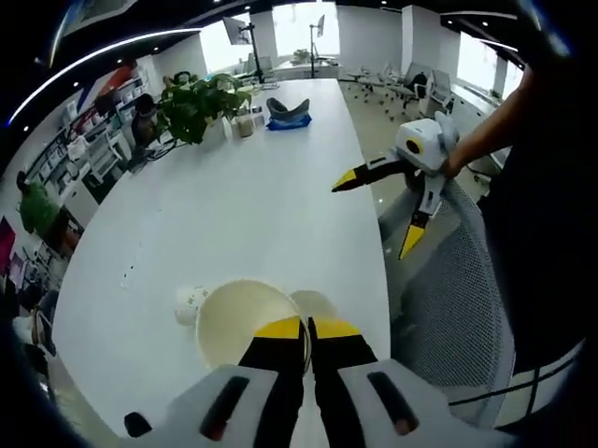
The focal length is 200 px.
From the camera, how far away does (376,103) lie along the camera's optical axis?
3.111m

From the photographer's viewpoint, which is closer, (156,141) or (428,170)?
(428,170)

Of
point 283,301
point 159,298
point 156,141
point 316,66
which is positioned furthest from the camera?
point 316,66

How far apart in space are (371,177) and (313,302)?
21.2cm

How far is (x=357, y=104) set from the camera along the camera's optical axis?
10.055 feet

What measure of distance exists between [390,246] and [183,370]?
476 millimetres

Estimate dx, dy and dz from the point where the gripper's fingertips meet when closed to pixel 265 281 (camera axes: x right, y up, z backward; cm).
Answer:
(-6.5, -5.3, -21.5)

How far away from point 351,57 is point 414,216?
535.9 cm

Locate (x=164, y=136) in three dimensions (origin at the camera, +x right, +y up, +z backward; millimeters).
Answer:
(-878, 550, -936)

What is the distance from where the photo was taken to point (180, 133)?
59.4cm

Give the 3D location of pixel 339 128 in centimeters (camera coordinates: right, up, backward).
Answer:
(14.2, 37.3, -70.3)

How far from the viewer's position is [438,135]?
19.6cm

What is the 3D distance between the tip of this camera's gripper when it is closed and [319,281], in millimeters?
218

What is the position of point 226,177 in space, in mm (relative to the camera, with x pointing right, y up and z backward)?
(-230, 137, -550)

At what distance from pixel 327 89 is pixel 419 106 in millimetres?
2788

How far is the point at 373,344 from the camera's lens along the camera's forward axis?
25.5cm

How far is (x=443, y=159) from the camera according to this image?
20.9 centimetres

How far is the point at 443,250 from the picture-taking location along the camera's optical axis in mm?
265

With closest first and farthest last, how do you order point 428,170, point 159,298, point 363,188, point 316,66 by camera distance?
point 428,170 < point 159,298 < point 363,188 < point 316,66

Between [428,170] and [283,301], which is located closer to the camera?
[283,301]

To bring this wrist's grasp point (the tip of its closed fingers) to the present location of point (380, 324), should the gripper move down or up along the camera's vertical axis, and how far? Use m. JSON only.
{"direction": "down", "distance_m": 0.114}

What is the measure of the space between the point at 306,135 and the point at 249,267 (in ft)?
1.720

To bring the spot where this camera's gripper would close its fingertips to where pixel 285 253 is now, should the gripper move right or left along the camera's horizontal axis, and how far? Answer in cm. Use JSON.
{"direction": "left", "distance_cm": 3.2}

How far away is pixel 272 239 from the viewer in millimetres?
397

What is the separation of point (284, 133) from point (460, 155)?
62.8cm

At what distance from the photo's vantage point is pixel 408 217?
34.7 centimetres

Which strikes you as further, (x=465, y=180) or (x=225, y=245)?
(x=465, y=180)
